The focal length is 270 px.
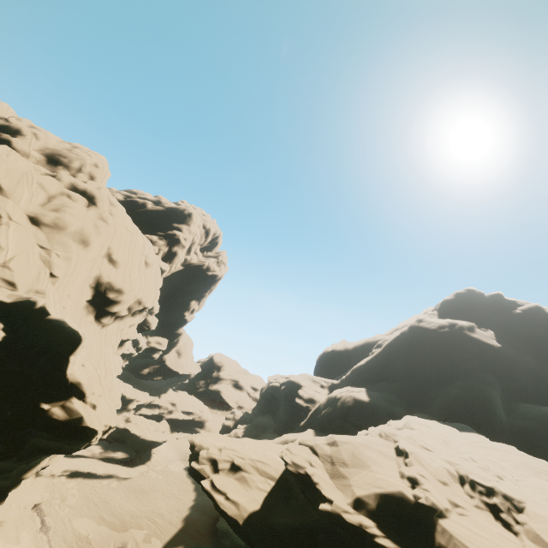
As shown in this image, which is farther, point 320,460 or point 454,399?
point 454,399

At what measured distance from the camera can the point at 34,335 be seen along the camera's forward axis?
14164 millimetres

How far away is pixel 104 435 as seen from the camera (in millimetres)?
18281

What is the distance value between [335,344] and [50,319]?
7269 cm

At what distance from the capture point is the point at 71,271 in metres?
20.1

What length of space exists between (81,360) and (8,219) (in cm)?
1226

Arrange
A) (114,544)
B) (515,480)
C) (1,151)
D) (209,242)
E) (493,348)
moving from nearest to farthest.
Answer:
1. (515,480)
2. (1,151)
3. (114,544)
4. (493,348)
5. (209,242)

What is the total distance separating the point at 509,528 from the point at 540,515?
1.95m

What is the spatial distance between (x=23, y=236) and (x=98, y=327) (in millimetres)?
9250

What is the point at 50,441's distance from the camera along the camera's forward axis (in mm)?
15477

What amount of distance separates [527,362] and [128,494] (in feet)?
207

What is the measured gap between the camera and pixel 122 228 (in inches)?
1099

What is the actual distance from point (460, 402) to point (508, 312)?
93.5 ft

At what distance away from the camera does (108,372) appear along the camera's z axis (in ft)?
76.2

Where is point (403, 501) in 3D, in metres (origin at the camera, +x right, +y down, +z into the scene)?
(6.94, 12.15, 14.65)

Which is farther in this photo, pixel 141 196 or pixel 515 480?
pixel 141 196

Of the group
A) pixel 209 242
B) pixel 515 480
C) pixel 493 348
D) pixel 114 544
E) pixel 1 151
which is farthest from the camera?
pixel 209 242

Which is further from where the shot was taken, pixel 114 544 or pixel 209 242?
pixel 209 242

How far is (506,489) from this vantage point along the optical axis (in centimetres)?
1634

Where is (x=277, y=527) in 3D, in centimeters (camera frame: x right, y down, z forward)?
(22, 1471, 1593)

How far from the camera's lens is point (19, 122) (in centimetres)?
3231

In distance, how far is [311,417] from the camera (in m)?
45.6

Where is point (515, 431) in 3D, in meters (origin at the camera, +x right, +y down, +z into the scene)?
(30.84, 20.14, 34.94)
